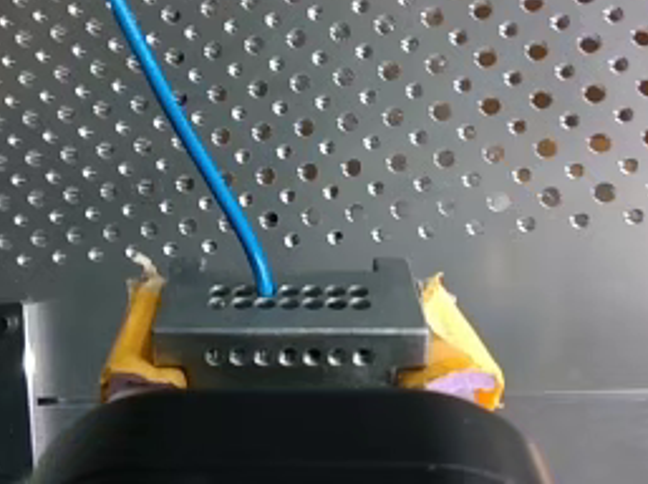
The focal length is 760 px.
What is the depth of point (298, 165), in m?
0.34
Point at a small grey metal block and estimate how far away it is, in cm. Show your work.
Location: (326, 336)
Opposite edges: (155, 323), (424, 323)
Size in the image = 424 − 155 = 269 px
True size ≈ 3.9 cm
Depth = focal length × true size ÷ size in the image = 760 × 3.9 ÷ 269 = 11.0 cm
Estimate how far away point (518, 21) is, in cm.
31.4
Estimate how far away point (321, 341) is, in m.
0.11
